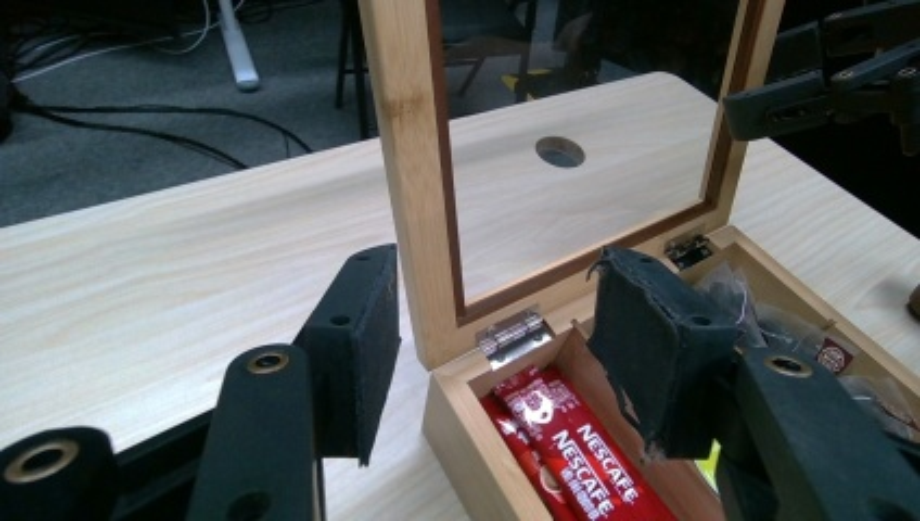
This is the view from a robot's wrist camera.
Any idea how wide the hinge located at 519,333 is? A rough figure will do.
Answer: ~2cm
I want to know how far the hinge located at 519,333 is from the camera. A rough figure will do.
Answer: ~24cm
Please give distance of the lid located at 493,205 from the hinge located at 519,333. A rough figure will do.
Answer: ~7cm
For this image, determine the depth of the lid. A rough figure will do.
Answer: ~21cm
